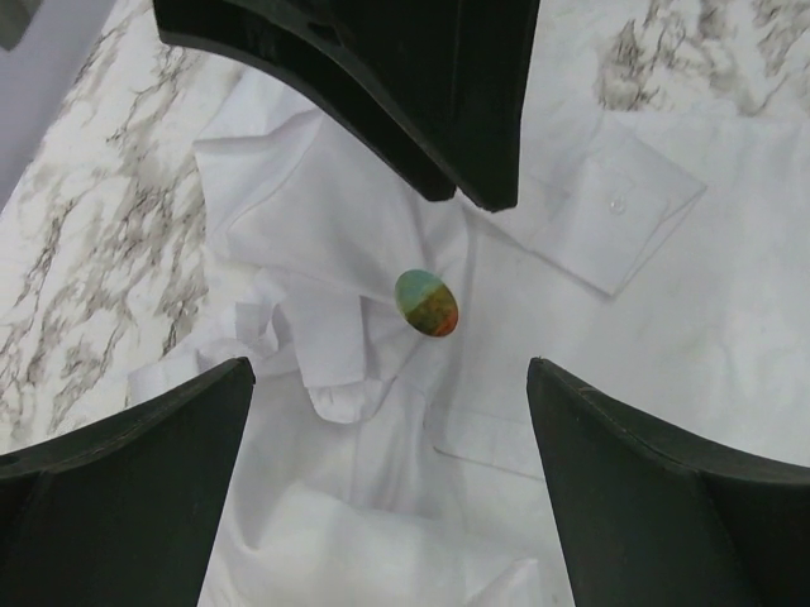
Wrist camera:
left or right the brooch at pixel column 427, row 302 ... Right
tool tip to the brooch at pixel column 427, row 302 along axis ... 0.102 m
